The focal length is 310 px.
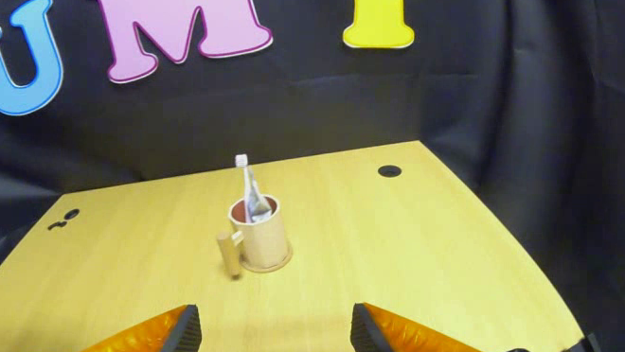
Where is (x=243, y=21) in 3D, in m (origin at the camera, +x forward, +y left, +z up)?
(0.524, 0.125, 0.351)

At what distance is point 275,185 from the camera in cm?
67.9

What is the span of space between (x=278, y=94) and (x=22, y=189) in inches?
34.32

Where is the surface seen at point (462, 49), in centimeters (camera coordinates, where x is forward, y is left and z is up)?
(62.1, -37.6, 34.3)

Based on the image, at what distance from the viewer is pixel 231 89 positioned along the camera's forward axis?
61.9 cm

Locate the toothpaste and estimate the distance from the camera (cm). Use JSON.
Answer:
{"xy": [259, 206], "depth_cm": 42.3}

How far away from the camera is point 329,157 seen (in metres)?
0.775

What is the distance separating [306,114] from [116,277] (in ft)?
1.840

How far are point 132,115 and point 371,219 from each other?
1.909 feet

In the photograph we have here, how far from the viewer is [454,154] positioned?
788mm

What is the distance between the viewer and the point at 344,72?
63.9cm

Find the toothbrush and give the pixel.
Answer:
(243, 165)

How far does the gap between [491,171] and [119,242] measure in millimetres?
935

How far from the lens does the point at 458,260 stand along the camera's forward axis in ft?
1.354

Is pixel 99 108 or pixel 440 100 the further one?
pixel 440 100

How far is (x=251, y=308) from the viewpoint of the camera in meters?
0.379

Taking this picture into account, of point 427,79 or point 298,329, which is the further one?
point 427,79

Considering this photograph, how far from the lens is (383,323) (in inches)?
4.80

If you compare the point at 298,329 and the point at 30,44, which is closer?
the point at 298,329
